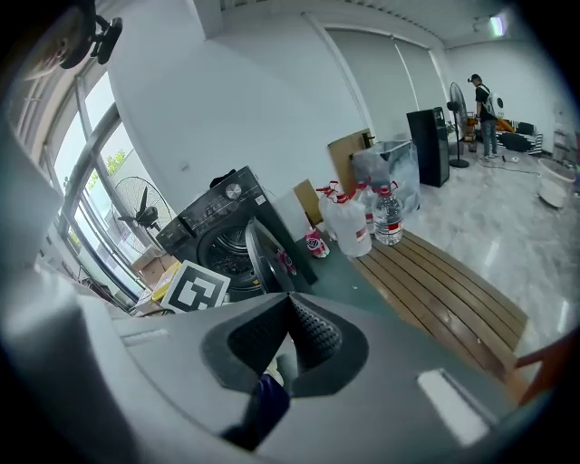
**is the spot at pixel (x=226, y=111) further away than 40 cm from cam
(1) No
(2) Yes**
(2) Yes

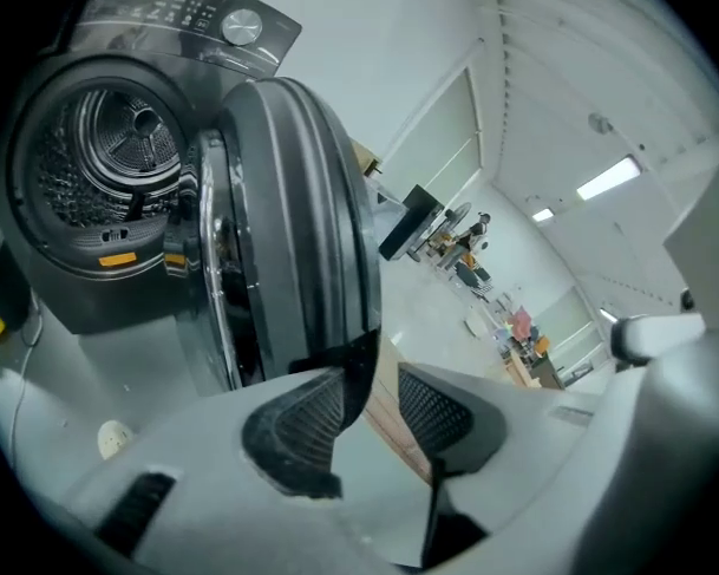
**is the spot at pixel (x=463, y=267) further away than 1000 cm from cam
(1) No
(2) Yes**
(1) No

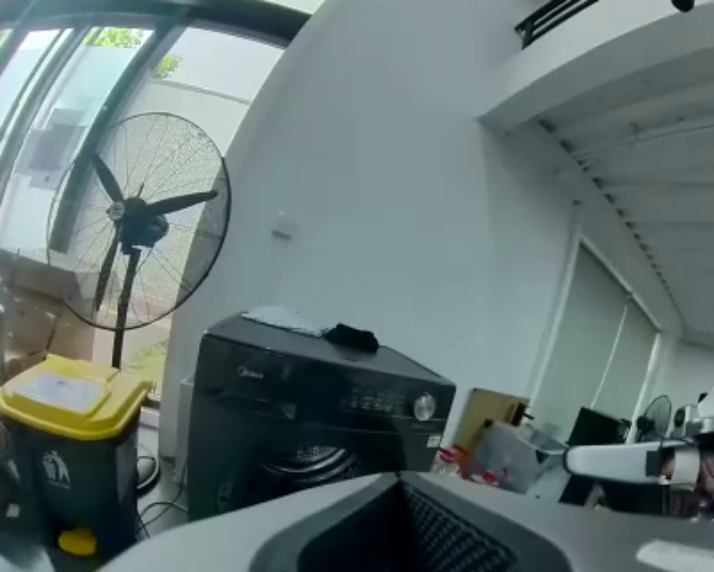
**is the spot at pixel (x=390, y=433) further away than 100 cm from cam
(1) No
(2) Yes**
(1) No

